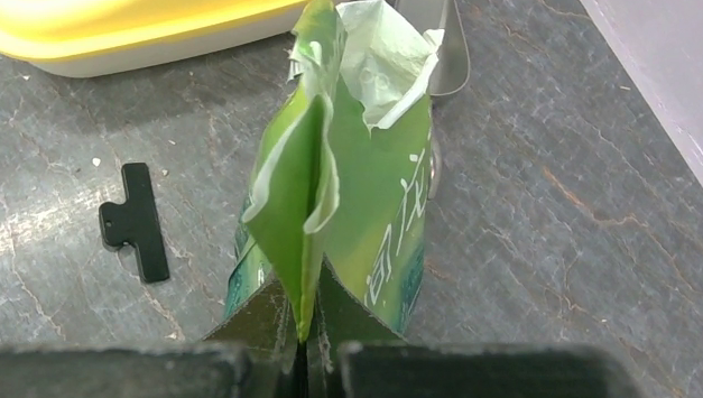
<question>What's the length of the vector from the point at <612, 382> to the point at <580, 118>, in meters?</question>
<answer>Roughly 0.556 m.</answer>
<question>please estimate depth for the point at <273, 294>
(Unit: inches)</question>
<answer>Roughly 4.0 in.</answer>
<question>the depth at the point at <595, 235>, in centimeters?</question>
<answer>Roughly 49.7 cm.</answer>
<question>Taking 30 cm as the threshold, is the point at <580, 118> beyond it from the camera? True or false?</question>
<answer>True.</answer>
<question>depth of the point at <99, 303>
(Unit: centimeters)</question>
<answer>Roughly 36.0 cm.</answer>
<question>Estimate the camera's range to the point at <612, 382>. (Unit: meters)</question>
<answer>Roughly 0.034 m.</answer>
